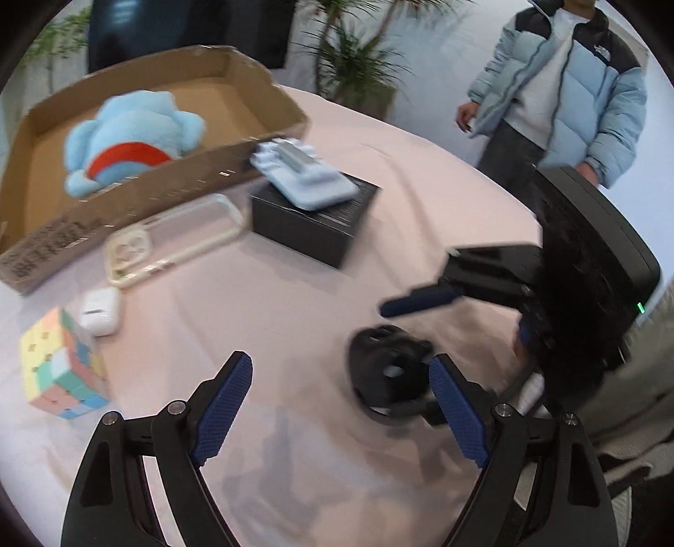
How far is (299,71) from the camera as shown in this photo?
1.276 m

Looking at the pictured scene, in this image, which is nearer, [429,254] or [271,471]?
[271,471]

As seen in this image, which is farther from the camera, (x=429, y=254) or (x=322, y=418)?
(x=429, y=254)

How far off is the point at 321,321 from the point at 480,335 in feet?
0.535

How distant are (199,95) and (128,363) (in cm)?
42.9

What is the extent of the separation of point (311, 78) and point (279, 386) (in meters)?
1.805

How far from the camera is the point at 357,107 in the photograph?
1216 millimetres

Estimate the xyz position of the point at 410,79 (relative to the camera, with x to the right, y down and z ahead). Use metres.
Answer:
(0.479, -1.329, 1.242)

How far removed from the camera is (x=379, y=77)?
3.587 ft

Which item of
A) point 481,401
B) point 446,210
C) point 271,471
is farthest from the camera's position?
point 446,210

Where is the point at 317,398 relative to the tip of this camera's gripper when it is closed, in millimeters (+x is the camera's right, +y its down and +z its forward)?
(-13, 47, 43)

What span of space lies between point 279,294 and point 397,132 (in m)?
0.572

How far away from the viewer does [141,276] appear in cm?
19.7

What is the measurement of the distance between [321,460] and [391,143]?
22.81 inches

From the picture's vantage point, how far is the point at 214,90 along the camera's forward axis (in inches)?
13.12

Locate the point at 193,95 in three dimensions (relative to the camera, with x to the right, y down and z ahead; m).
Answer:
(-0.247, -0.327, 0.308)

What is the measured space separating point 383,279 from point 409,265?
0.141 ft

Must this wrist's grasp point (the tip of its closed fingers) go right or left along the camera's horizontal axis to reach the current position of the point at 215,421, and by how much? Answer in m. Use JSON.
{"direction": "left", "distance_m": 0.040}

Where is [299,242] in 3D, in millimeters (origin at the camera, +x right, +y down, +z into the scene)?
(-35, -40, 243)

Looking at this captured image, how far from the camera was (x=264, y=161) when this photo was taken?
239mm

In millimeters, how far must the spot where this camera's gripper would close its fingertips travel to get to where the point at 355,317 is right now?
92

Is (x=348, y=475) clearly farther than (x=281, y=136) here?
No

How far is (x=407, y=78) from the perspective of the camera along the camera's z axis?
1.244m

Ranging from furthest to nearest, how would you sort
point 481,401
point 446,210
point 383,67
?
1. point 383,67
2. point 446,210
3. point 481,401

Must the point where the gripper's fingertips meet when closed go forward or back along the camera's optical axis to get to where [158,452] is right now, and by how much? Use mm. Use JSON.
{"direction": "back", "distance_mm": 82}

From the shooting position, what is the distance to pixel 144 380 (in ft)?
0.480

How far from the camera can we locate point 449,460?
0.158m
